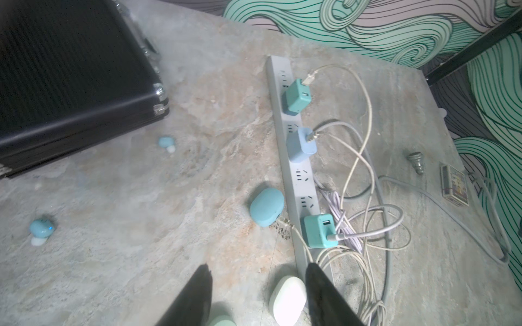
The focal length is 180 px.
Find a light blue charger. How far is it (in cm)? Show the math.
Position in the image: (300, 144)
Opposite edges: (297, 126), (304, 160)
Size in the image = √((304 − 297)² + (160 − 126)²) = 35 px
Real size ≈ 5.2 cm
Depth = focal length × real size / size in the image = 180 × 5.2 / 35 = 26.7 cm
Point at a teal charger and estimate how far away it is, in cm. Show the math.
Position in the image: (296, 97)
Opposite edges: (287, 87), (306, 106)
Size in the image = √((306 − 287)² + (106 − 87)²) = 27 px
Real size ≈ 4.6 cm
Depth = focal length × real size / size in the image = 180 × 4.6 / 27 = 30.7 cm
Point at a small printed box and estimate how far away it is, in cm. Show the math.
Position in the image: (454, 185)
Opposite edges: (451, 166), (456, 205)
Size in the image = √((456 − 451)² + (205 − 166)²) = 39 px
Real size ≈ 9.6 cm
Depth = focal length × real size / size in the image = 180 × 9.6 / 39 = 44.3 cm
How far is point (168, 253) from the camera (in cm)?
24.6
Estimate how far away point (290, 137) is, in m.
0.309
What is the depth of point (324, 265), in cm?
27.2
